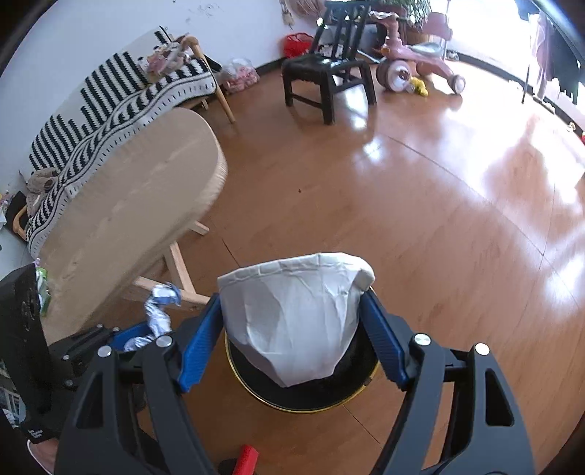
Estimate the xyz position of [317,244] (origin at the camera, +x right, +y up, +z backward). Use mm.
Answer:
(73, -15, -679)

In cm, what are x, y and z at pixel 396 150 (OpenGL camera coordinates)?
(42.6, 36.9, -80.5)

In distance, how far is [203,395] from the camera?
50.6cm

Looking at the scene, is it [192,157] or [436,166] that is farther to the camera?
[436,166]

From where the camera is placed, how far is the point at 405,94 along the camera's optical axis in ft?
3.411

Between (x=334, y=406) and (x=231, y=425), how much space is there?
410 millimetres

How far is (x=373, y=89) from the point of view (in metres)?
0.942

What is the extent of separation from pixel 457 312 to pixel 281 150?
3.050 feet

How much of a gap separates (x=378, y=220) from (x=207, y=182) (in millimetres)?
573

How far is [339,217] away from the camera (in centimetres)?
71.0

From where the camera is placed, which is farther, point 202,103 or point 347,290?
point 202,103

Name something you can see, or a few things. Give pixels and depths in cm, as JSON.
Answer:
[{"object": "white paper cup", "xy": [293, 318], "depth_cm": 10.0}]

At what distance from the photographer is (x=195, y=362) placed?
0.237 ft

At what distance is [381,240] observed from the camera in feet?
2.081

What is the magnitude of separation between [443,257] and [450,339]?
0.800 ft

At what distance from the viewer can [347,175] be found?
0.791 metres

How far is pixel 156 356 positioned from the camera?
0.061 metres

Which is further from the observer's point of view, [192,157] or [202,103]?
[202,103]
